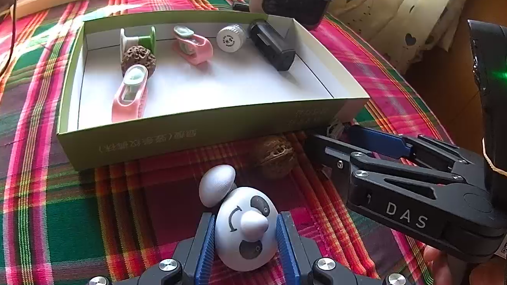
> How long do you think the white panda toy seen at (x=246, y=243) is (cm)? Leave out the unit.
5.6
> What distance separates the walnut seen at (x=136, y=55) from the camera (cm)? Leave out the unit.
15.5
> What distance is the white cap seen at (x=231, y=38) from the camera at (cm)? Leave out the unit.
21.4
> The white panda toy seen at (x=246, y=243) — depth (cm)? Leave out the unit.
11.0
